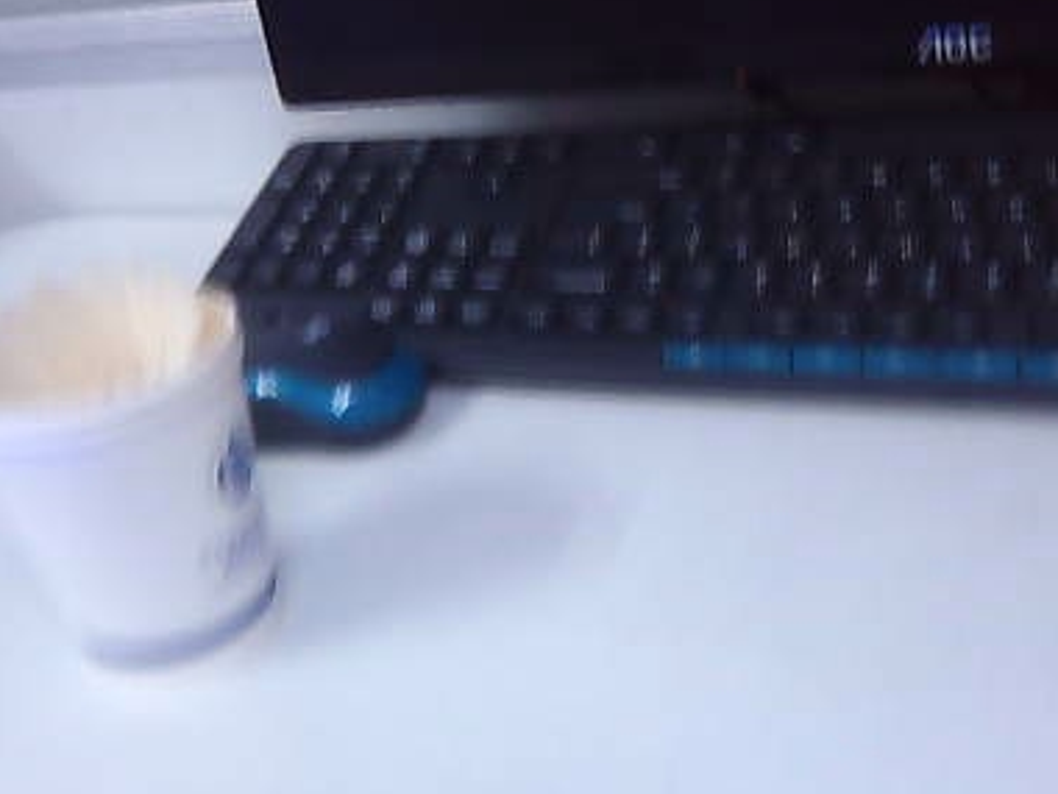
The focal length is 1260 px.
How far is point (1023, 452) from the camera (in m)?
0.38
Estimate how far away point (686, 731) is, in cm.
30.3
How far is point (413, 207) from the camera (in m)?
0.53
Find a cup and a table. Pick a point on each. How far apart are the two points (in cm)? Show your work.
Cup: pixel (121, 472), depth ≈ 29.7 cm
Table: pixel (806, 764), depth ≈ 28.9 cm
Offset across the image ≈ 17.2 cm
Depth offset = 29.7 − 28.9 = 0.8 cm
Total distance = √(offset across the image² + depth offset²) = √(17.2² + 0.8²) = 17.2 cm
